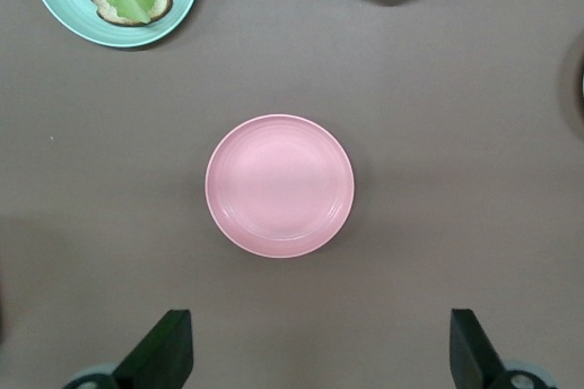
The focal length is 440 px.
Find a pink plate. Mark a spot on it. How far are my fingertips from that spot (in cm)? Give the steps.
Where the fingertips would meet: at (322, 318), depth ~ 16.4 cm
Pink plate: at (280, 179), depth ~ 60.7 cm
Forward = object depth - fingertip depth = 60.7 - 16.4 = 44.3 cm
Right of the fingertips ~ -8.6 cm
Down from the fingertips ~ -2.6 cm
Straight-line distance = sqrt(forward**2 + right**2 + down**2) = sqrt(44.3**2 + (-8.6)**2 + (-2.6)**2) = 45.2 cm
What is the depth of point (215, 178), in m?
0.588
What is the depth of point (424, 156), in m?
0.619
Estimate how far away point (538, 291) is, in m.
0.666
